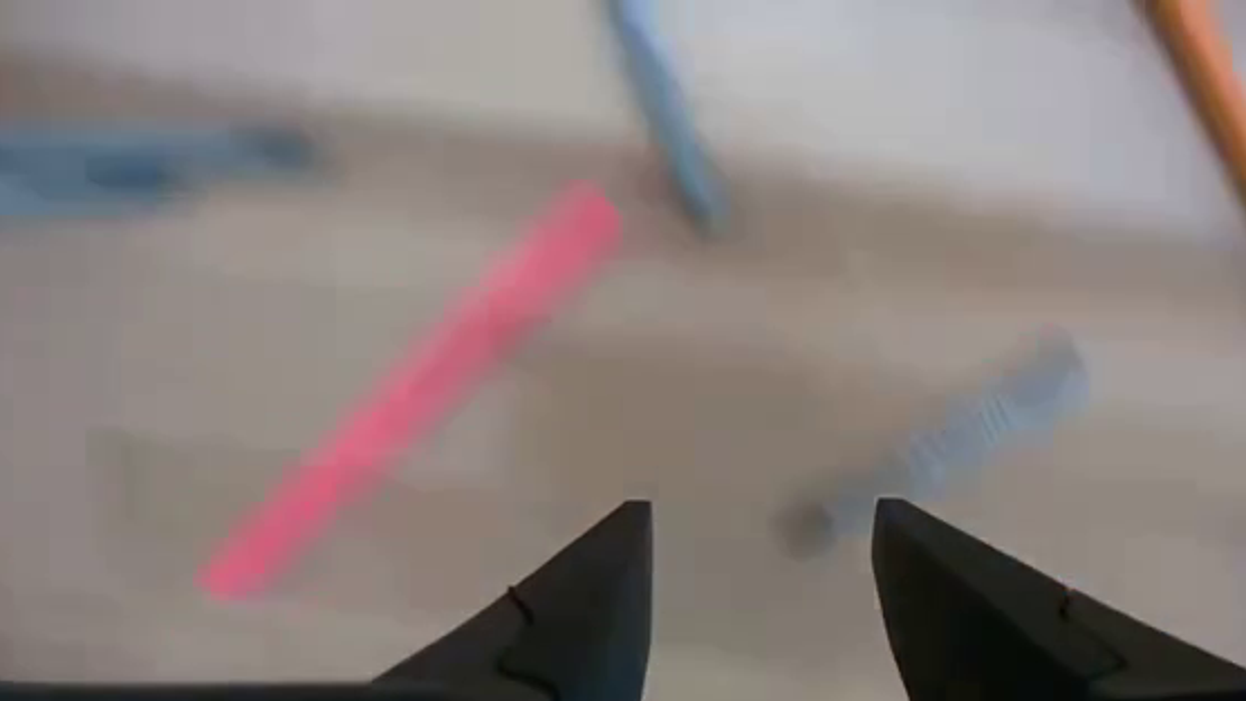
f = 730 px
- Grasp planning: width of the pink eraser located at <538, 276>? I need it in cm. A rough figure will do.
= 2
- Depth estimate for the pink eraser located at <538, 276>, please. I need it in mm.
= 182
